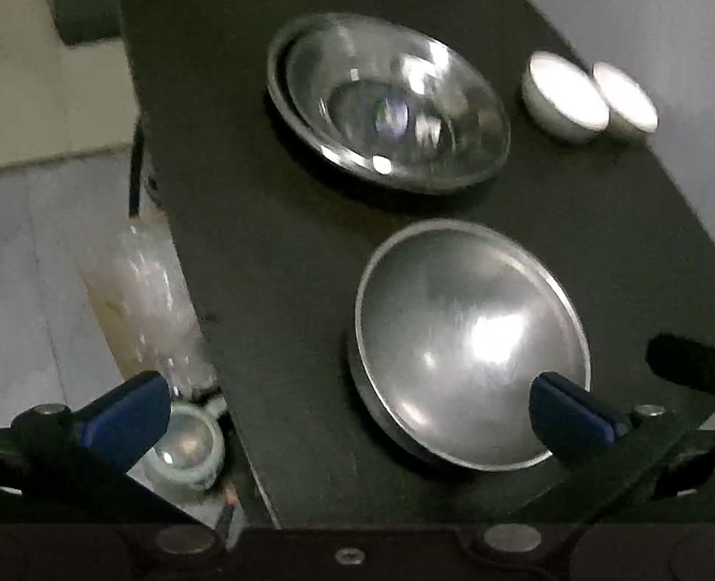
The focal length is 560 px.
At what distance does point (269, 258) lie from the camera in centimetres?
30.9

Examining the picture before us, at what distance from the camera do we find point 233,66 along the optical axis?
0.371 metres

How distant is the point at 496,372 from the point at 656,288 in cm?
21.4

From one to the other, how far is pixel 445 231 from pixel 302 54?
171 mm

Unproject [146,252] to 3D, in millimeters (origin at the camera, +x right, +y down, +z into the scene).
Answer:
(-272, -46, 686)

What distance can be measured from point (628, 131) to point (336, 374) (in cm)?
38.2

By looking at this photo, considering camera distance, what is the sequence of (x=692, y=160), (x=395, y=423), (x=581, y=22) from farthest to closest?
(x=581, y=22) → (x=692, y=160) → (x=395, y=423)

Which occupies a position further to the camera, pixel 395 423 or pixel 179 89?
pixel 179 89

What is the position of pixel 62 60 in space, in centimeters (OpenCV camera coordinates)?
(-77.4, -58.6, 122.0)

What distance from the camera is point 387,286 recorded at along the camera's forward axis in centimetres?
27.5

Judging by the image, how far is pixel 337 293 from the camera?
313 millimetres

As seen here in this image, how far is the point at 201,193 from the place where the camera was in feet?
1.028

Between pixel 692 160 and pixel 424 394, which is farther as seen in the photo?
pixel 692 160

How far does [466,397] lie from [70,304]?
925 millimetres

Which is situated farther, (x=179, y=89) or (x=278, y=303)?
(x=179, y=89)

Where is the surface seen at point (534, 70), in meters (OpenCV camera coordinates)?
(0.156, -0.189, 0.442)

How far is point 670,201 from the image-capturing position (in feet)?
1.621

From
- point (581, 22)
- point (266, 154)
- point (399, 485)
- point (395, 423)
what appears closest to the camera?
point (395, 423)

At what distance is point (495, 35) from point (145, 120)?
378 millimetres

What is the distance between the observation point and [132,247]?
0.699 m

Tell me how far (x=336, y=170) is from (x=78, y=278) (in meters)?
0.853

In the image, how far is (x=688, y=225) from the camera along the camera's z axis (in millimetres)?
485

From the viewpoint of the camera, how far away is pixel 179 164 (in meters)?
0.317
